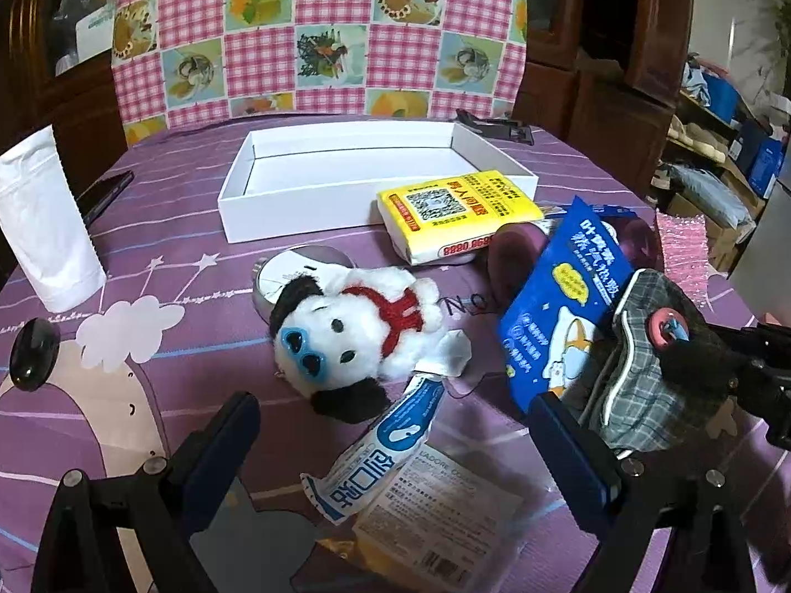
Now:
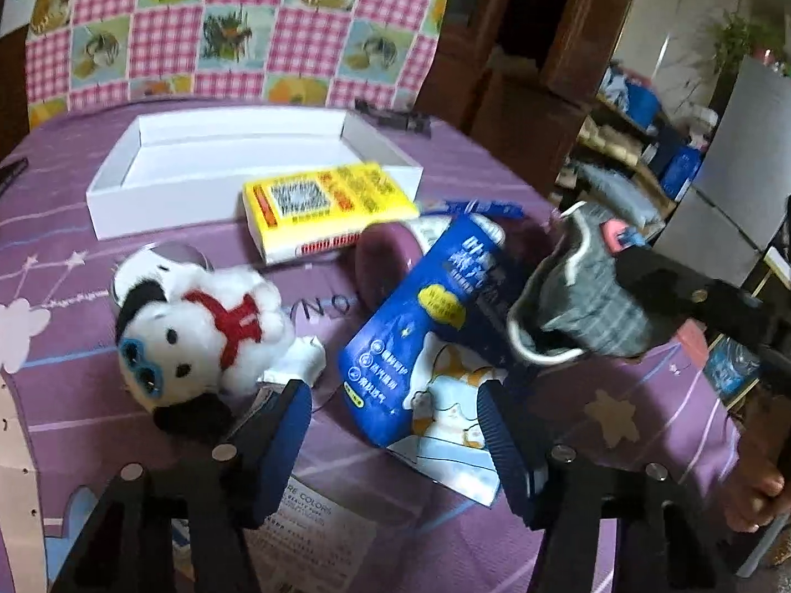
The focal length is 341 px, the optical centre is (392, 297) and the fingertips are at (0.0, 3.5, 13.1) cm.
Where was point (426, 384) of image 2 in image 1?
[561, 355]
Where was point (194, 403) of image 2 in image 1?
[355, 387]
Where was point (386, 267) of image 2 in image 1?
[515, 267]
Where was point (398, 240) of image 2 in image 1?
[526, 240]
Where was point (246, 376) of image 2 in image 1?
[404, 363]
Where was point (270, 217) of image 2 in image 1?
[412, 222]
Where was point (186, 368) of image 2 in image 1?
[350, 355]
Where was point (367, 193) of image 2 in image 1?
[496, 198]
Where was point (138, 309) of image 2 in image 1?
[297, 302]
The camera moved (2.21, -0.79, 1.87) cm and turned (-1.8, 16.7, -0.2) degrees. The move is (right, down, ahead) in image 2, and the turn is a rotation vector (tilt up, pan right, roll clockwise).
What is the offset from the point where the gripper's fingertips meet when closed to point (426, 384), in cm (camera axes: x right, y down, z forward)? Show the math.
Match in image 1: (561, 355)
Lens distortion: too large to triangulate
Depth by eye ≈ 14.0 cm
Right of the camera = (x - centre x) · depth / focal length = (426 - 392) · 14.0 / 341 = 1.4 cm
Down from the camera = (y - centre y) · depth / focal length = (384 - 297) · 14.0 / 341 = 3.6 cm
From the fingertips = (right, down, depth) - fingertips = (1.4, 3.6, 14.0) - (0.0, 3.5, 13.1) = (1.4, 0.1, 0.9) cm
If I closed now, would that point be between the fingertips? maybe
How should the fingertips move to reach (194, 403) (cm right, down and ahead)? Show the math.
Match in image 1: (355, 387)
Lens distortion: too large to triangulate
Depth by eye ≈ 11.2 cm
Right of the camera ≈ -7.7 cm
Down from the camera ≈ 4.2 cm
From the fingertips = (right, down, depth) - fingertips = (-7.7, 4.2, 11.2) - (0.0, 3.5, 13.1) = (-7.7, 0.7, -1.9) cm
If I closed now, would that point be between the fingertips? no
